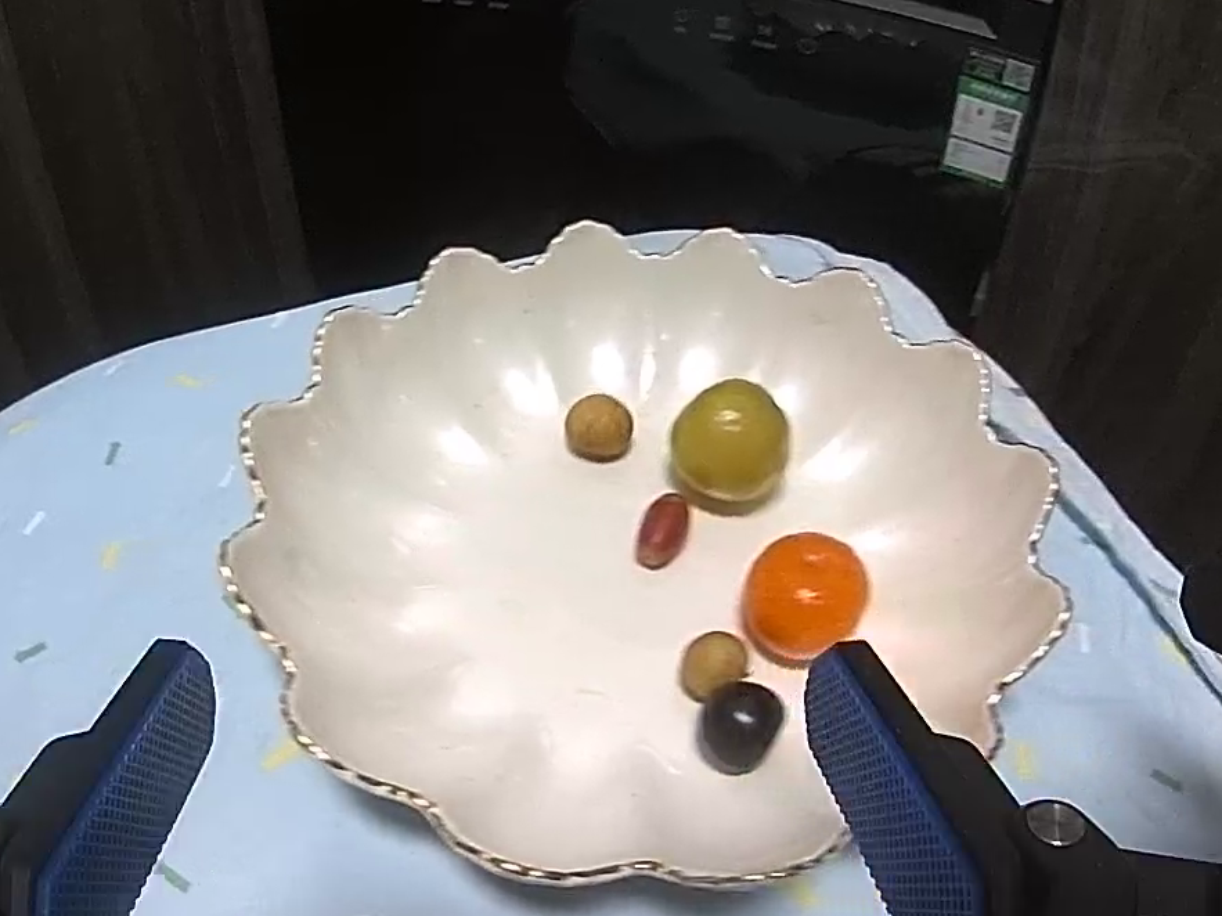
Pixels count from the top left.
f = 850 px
For grasp planning: is the width of the green fruit at (725, 446) less than 3 in? True or false?
True.
The green fruit at (725, 446) stays put; if you carried the white scalloped bowl at (408, 588) there, would you move it right or left across the image?
Right.
To get to the dark grape, what vertical direction in the photo does the white scalloped bowl at (408, 588) need to move in?
Down.
